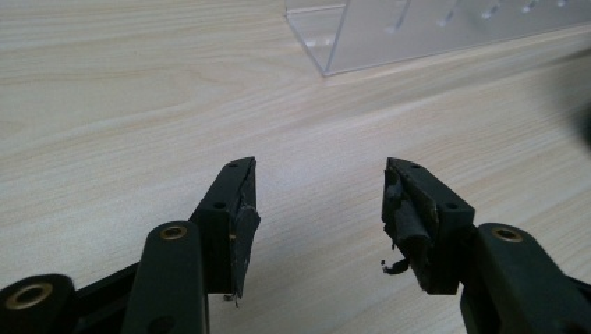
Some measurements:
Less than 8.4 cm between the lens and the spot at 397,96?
nope
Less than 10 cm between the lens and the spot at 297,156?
nope
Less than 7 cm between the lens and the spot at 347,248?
nope
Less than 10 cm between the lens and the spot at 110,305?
yep
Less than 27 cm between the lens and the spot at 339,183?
yep
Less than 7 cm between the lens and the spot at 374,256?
nope
